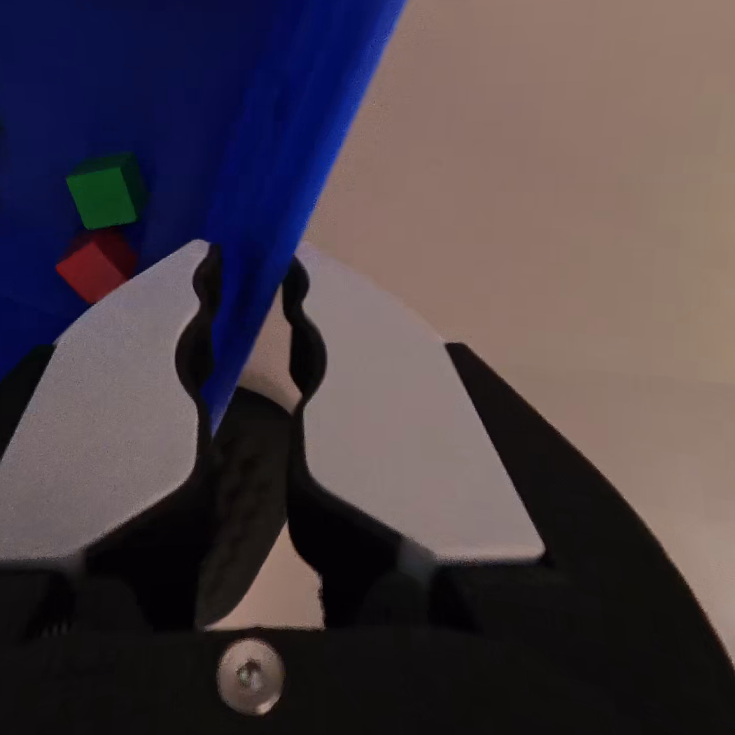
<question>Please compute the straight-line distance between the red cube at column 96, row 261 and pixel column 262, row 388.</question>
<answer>about 4.1 inches</answer>
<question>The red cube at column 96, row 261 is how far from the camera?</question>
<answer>about 7.4 inches</answer>
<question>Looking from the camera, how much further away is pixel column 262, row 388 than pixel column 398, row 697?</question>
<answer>about 8.3 inches</answer>
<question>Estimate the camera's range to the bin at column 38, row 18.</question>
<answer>about 6.0 inches</answer>
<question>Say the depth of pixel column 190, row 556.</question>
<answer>about 3.1 inches</answer>
